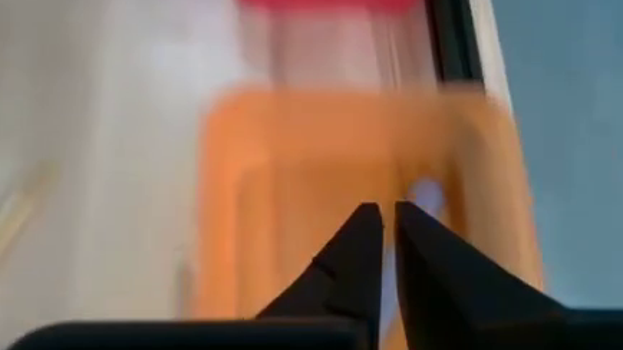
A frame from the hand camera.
Pixel <309, 134> lies at roughly 21.8 cm from the camera.
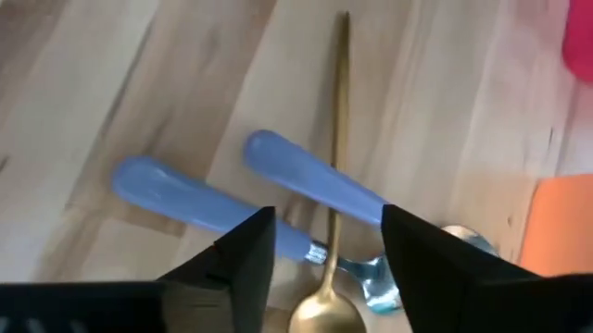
Pixel <428, 18> lies at roughly 17.4 cm from the camera.
